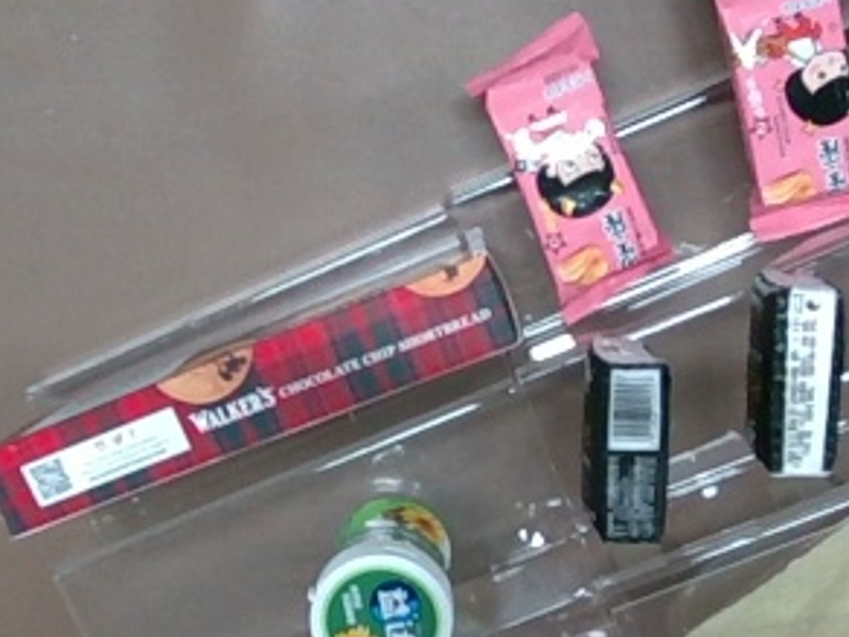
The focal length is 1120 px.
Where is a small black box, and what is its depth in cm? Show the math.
Pixel: (626, 382)
Edge pixels: (582, 439), (667, 441)
Apparent span = sqrt((667 - 582)^2 + (441 - 439)^2) = 85 px
Physical span ≈ 3.2 cm
Distance from the camera = focal length * physical span / apparent span = 1120 * 3.2 / 85 = 42.2 cm
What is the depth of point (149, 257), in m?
0.572
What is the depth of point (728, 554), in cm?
44.1
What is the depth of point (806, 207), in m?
0.492
